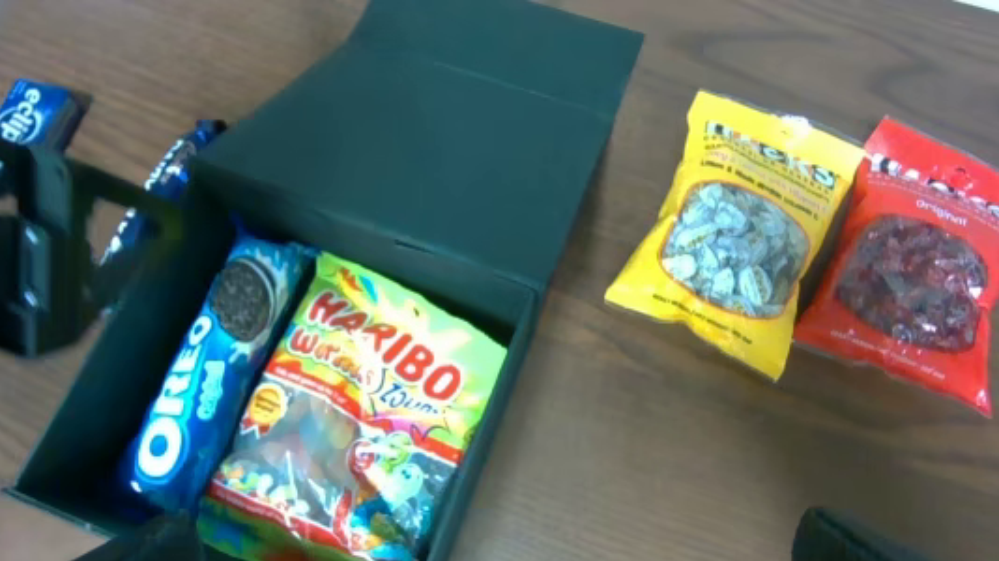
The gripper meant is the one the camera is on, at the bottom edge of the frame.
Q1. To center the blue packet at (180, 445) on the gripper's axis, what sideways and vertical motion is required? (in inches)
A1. 6.3 left, 4.4 down

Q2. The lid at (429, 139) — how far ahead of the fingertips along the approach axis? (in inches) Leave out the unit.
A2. 12.3

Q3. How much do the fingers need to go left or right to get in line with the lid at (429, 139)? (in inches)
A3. 1.5 left

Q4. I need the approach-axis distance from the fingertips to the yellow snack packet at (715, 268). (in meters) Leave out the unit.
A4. 0.270

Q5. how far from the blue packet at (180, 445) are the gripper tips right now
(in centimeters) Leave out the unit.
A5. 27.2

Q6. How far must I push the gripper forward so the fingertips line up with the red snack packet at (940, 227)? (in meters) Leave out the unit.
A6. 0.281

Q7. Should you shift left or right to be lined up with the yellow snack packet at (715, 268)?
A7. right

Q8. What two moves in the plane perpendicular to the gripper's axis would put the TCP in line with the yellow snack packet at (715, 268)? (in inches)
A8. 5.2 right, 1.7 down

